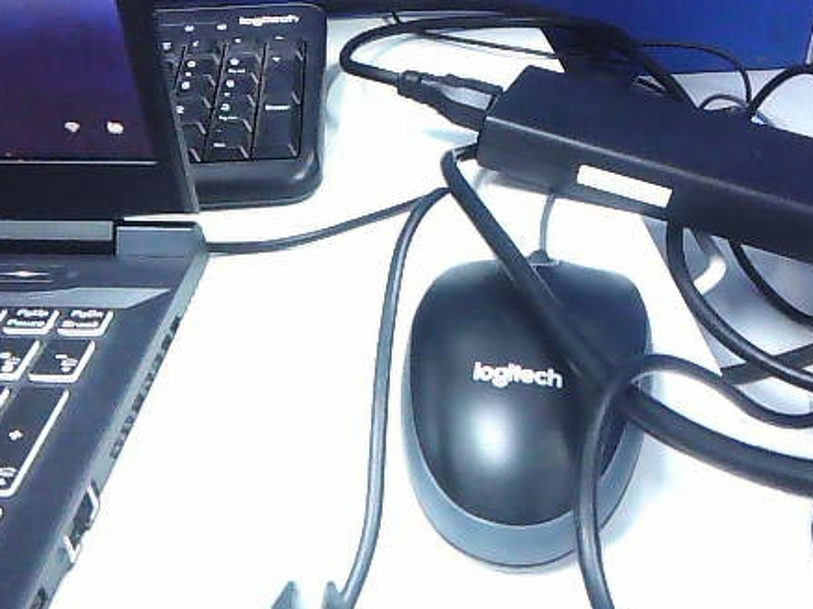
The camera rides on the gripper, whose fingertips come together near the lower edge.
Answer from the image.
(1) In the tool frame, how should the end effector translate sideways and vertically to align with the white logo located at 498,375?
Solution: Right: 1.3in and down: 1.7in.
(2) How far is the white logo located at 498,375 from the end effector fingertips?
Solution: 4.2in.
